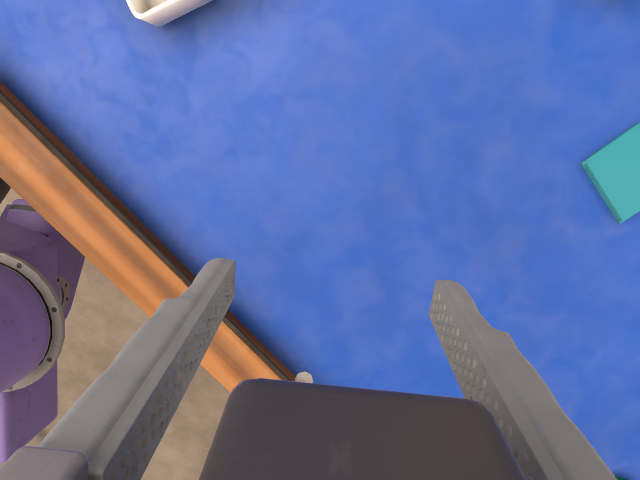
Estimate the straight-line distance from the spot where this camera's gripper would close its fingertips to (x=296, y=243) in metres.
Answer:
0.268

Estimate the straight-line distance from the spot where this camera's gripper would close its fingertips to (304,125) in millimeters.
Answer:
261

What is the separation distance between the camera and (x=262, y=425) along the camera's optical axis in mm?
41

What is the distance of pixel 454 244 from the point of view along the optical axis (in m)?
0.427

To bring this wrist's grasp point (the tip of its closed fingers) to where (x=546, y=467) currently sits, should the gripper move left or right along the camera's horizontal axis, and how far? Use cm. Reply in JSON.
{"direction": "right", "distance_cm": 3.9}

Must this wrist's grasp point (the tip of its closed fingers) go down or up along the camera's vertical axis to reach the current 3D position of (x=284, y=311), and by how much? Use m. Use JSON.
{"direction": "down", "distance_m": 0.062}

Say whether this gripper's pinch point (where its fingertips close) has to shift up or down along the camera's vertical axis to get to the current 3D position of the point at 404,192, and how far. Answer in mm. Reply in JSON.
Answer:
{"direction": "up", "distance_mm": 68}

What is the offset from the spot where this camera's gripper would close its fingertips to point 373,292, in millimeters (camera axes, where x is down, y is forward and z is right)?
(38, 281, 54)

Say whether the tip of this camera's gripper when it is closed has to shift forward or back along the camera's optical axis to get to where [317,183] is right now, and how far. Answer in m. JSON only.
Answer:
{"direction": "forward", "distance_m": 0.243}

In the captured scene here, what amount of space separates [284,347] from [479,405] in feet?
1.464

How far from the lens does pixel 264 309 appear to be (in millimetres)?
461

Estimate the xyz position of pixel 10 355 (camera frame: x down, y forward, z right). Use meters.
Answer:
(0.114, 0.399, -0.304)

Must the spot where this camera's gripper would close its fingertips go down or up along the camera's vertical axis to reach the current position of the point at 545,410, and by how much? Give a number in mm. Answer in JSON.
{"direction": "down", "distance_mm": 20}

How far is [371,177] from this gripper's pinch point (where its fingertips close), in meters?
0.257

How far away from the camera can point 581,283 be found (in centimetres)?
43.6

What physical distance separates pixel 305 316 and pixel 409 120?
0.238 metres

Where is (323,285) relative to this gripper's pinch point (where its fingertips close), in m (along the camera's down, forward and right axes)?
(0.031, 0.281, -0.002)

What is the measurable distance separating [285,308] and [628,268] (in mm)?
369

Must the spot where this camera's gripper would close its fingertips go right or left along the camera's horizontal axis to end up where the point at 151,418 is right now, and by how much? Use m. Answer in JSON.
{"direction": "left", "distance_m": 0.043}

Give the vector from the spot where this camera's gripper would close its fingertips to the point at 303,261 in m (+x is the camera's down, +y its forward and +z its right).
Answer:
(0.004, 0.272, -0.023)
